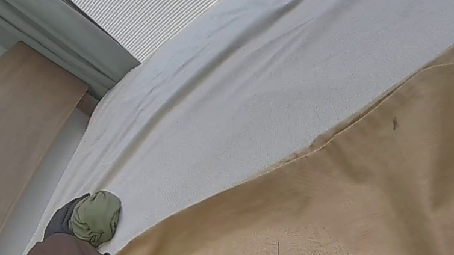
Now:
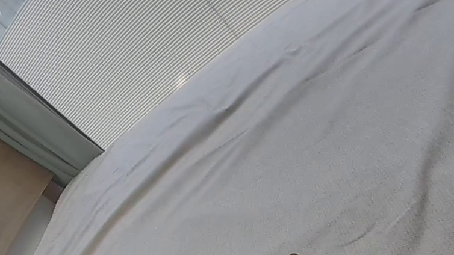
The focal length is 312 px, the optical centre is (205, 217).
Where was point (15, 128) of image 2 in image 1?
[51, 38]
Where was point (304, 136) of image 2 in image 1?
[378, 19]
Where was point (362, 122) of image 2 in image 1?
[440, 7]
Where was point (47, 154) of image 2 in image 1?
[83, 65]
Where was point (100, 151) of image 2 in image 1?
[137, 63]
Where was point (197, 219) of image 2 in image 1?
[260, 98]
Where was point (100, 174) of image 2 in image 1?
[140, 81]
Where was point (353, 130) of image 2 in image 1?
[430, 13]
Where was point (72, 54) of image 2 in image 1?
out of view
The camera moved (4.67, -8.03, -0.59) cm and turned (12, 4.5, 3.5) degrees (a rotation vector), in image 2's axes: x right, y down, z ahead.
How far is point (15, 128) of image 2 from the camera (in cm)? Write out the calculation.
Same point in image 1: (51, 38)
Lens distortion: too large to triangulate
Estimated depth ≈ 121.3 cm
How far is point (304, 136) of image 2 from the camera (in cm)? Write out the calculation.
Same point in image 1: (378, 19)
Lens distortion: too large to triangulate
Estimated depth ≈ 38.0 cm
